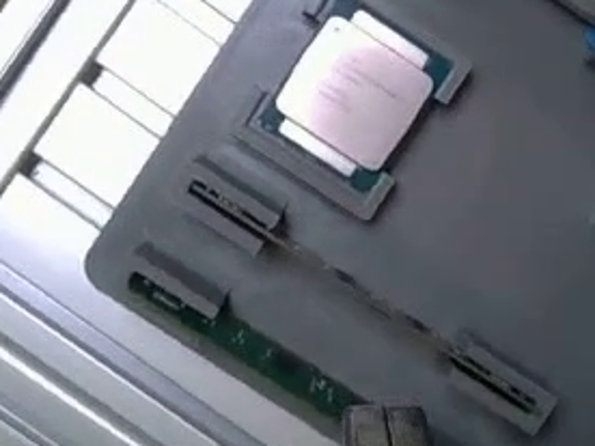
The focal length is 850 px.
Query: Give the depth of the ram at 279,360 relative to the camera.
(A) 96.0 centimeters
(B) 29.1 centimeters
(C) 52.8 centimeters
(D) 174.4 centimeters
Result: B
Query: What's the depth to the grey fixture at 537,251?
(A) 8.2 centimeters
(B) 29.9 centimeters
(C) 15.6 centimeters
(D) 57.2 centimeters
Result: B
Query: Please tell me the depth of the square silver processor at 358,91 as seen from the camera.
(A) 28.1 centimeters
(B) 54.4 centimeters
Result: A
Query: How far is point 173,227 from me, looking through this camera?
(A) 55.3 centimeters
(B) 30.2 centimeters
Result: B
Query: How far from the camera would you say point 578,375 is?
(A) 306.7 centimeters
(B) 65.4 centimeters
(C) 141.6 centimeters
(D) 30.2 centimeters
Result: D
